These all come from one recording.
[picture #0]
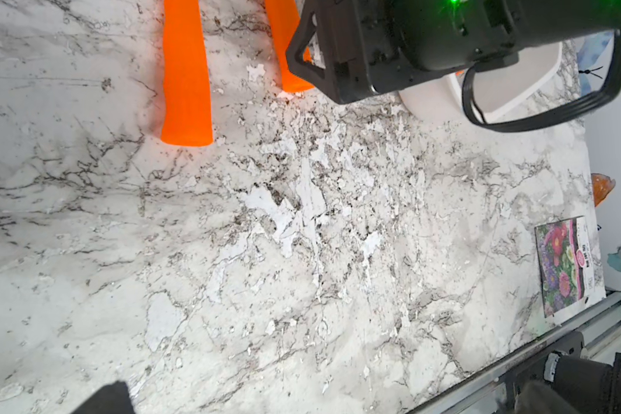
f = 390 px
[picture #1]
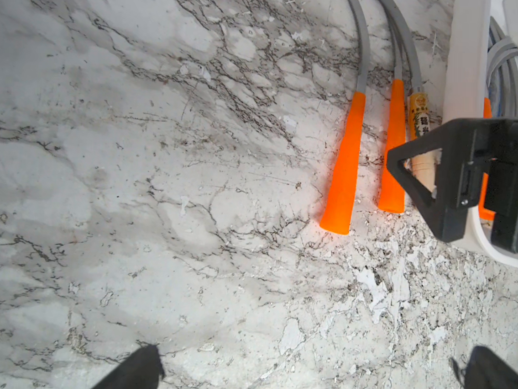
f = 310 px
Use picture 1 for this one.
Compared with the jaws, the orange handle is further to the right in the image.
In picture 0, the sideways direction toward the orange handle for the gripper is left.
